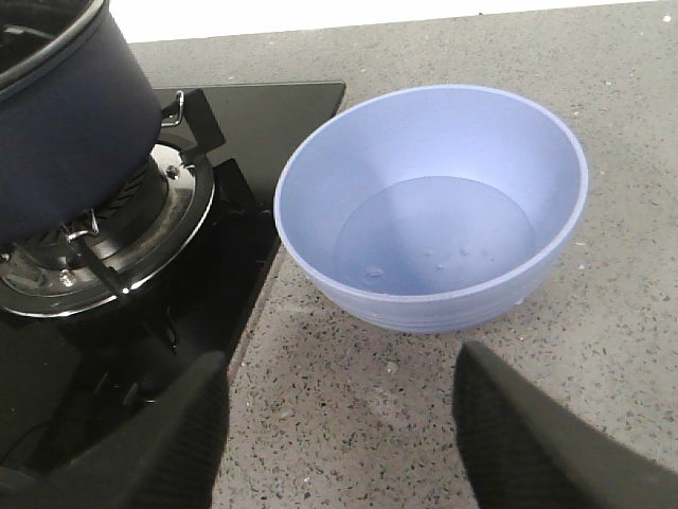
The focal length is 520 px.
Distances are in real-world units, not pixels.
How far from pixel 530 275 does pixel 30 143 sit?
0.245m

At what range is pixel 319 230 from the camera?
29.0cm

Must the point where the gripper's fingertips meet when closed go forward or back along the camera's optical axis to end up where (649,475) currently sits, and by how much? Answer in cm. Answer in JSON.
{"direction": "back", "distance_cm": 5.2}

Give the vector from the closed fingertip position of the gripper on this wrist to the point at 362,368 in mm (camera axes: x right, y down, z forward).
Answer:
(10, 34, 157)

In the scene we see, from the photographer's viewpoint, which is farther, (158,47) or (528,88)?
(158,47)

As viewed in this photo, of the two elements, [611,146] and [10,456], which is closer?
[10,456]

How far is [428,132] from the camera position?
0.306 m

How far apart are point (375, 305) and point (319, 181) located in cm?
10.0

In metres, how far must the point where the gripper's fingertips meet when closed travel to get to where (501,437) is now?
0.039

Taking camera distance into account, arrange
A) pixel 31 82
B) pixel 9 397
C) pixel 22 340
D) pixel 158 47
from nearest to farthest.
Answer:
1. pixel 31 82
2. pixel 9 397
3. pixel 22 340
4. pixel 158 47

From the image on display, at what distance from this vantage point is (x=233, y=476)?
25.2cm

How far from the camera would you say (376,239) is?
312 mm

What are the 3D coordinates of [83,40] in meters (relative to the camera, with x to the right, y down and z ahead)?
(-0.133, -0.103, 0.267)

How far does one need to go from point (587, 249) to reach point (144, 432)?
0.271 metres

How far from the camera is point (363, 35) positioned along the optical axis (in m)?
0.503

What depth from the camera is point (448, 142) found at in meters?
0.307

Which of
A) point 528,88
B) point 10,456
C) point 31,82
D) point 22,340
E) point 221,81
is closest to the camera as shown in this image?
point 31,82

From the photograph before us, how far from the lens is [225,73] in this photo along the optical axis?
1.678 ft

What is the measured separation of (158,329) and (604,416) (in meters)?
0.244

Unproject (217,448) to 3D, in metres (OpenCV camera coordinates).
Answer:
(-0.025, 0.040, 0.103)

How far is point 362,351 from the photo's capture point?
280mm

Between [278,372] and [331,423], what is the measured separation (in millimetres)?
43

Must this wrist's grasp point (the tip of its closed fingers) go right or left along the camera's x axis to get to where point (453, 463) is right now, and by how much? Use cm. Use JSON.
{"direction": "right", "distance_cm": 4.9}

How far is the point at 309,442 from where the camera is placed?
254 millimetres

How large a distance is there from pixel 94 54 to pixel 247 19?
30.7cm

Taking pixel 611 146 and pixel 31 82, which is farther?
pixel 611 146

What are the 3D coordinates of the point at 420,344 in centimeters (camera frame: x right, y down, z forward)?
(4.1, 5.3, 27.6)
